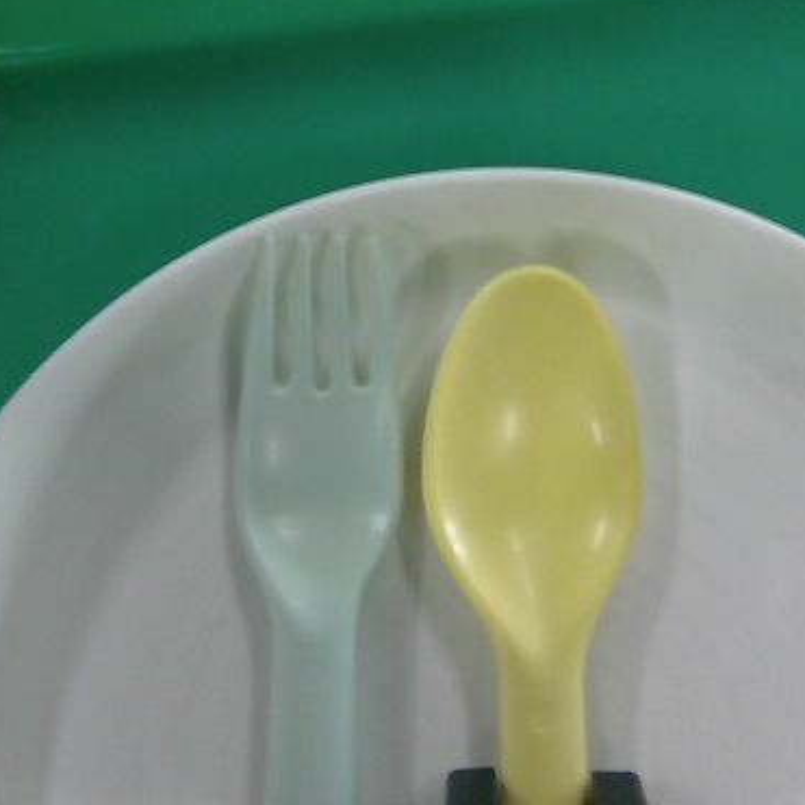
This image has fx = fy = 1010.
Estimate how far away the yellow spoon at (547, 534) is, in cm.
15.2
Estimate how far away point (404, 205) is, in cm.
15.3
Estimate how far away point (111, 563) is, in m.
0.155
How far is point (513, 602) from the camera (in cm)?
14.5
